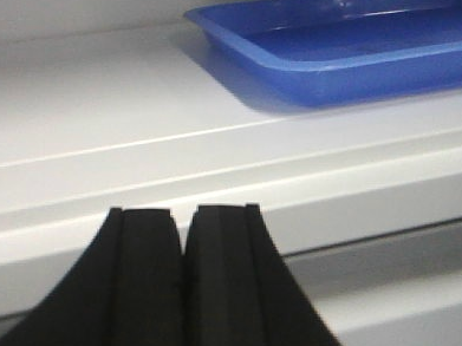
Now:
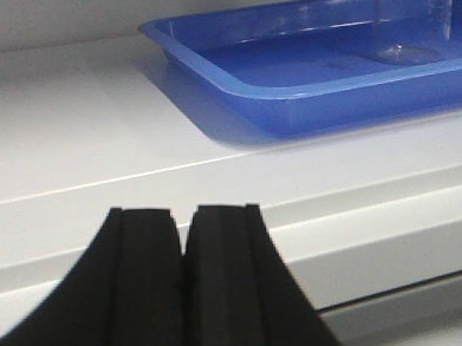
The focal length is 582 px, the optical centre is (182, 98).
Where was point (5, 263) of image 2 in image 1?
[79, 192]
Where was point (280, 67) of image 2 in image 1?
[312, 51]
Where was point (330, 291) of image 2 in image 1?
[347, 225]
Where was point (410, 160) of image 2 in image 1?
[423, 125]
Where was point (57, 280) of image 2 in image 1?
hidden
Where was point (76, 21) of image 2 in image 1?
[123, 10]
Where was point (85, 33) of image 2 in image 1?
[131, 21]
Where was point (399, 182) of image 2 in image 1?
[412, 141]
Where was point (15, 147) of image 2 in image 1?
[77, 111]
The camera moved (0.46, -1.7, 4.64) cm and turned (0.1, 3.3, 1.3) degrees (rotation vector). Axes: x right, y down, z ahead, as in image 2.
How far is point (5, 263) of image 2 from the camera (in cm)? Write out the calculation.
Match in image 1: (79, 192)
Lens distortion: small
With the camera's turn undone = (79, 192) rotated by (-0.1, -3.3, -1.3) degrees = (46, 197)
Parallax in y = 197 - 263 = -66 px
Pixels from centre = 197 - 98 = 99 px
Depth = (focal length * move down - pixels from centre * move ahead) / parallax = (582 * (-1.7) - 99 * 4.64) / (-66) = (-989.4 - 459.36) / (-66) = -1448.76 / (-66) = 22.0 cm
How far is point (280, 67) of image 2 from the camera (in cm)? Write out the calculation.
Match in image 1: (312, 51)
Lens distortion: small
With the camera's turn undone = (312, 51) rotated by (-0.1, -3.3, -1.3) degrees = (276, 50)
Parallax in y = 50 - 67 = -17 px
Pixels from centre = 50 - 98 = -48 px
Depth = (focal length * move down - pixels from centre * move ahead) / parallax = (582 * (-1.7) - (-48) * 4.64) / (-17) = (-989.4 - (-222.72)) / (-17) = -766.68 / (-17) = 45.1 cm
